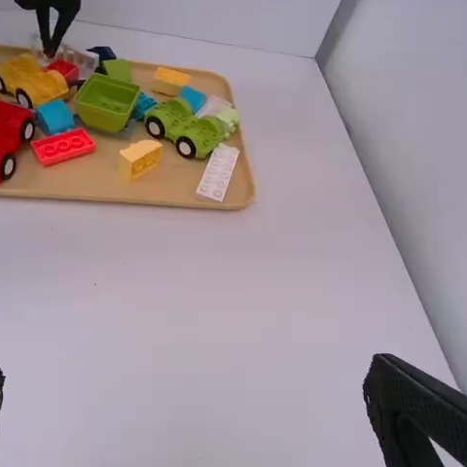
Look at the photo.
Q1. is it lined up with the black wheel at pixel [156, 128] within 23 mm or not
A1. No

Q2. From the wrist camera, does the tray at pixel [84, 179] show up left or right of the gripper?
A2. Left

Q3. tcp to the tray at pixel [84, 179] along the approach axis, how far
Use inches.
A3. 13.3 in

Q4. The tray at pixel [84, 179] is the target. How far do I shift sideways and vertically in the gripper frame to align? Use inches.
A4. Left: 4.4 in; down: 2.1 in

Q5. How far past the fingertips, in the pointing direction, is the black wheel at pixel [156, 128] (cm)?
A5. 41.5 cm

